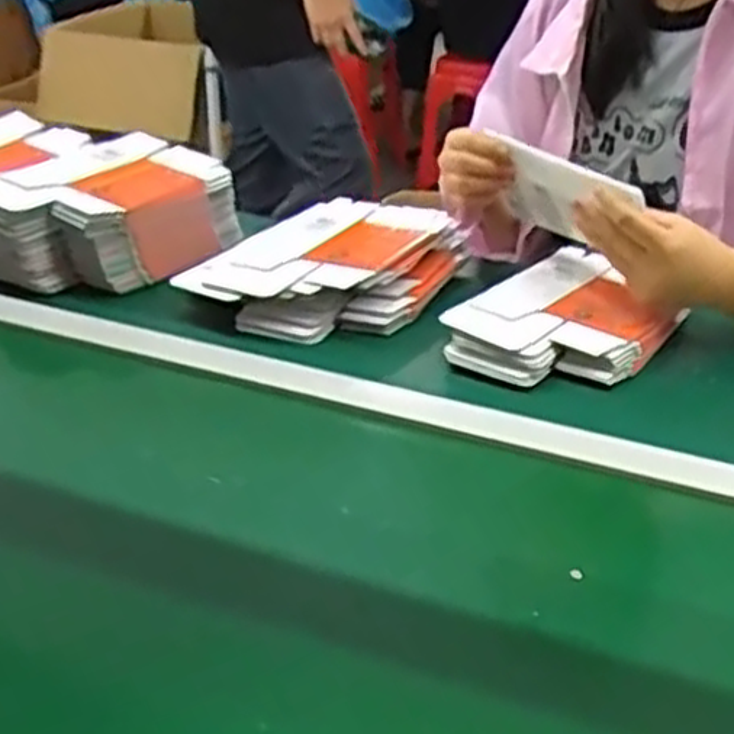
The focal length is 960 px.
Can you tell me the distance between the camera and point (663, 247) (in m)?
0.749

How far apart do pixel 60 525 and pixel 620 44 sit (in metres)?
0.694

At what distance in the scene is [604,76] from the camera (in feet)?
3.240

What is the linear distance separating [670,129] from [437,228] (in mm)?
242

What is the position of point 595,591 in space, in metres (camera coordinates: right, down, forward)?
(0.139, 0.136, 0.566)

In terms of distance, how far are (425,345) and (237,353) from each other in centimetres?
16.0

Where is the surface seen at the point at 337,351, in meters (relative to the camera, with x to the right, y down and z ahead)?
(-0.024, -0.011, 0.864)

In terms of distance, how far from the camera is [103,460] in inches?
35.64

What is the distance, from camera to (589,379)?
2.560 ft

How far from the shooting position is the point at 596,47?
0.985 m

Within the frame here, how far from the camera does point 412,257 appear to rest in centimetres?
91.4

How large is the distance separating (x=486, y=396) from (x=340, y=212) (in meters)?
0.332

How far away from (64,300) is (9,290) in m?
0.054

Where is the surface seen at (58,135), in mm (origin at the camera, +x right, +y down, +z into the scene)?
(-328, -243, 1113)

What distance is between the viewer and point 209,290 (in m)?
0.877

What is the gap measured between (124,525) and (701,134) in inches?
24.54

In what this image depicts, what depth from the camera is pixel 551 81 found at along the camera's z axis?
101.1 centimetres

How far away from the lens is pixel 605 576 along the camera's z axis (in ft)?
1.891
